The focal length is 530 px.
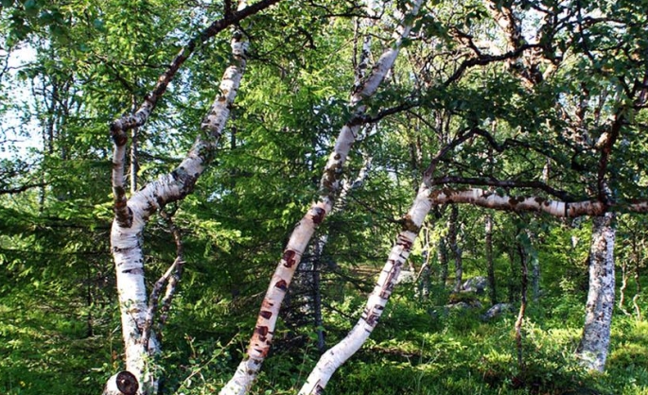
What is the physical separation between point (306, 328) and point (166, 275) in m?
2.82

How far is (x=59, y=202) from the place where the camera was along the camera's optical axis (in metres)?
7.38

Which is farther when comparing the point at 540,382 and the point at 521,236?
the point at 540,382

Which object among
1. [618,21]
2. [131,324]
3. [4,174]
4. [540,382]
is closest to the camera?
[618,21]

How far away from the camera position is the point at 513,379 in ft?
30.9

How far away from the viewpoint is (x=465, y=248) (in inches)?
862

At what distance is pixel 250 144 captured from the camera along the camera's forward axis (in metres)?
9.03

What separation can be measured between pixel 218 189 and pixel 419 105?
15.8 ft

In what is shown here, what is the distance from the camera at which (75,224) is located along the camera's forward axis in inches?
299

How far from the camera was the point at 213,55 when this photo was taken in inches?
271

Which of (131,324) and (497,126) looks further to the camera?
(497,126)

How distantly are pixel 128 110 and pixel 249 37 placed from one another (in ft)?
7.28

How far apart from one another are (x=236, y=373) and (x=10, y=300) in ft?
16.0

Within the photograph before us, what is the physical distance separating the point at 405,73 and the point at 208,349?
1657 cm

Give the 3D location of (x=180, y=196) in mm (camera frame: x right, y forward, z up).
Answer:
(-1628, 6237, 25)

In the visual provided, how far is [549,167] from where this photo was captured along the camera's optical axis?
6423 millimetres

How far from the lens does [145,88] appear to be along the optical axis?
24.0ft

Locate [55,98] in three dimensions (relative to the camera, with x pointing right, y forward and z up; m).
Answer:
(-10.54, 21.69, 3.94)

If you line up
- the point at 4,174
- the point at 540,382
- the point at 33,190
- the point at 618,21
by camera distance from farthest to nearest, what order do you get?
the point at 33,190, the point at 4,174, the point at 540,382, the point at 618,21

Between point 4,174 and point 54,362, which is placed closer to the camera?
point 54,362

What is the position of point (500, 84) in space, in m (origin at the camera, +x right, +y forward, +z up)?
(1.94, 5.65, 1.23)

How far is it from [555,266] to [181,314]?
17.3 meters

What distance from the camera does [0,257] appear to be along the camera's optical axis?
732cm
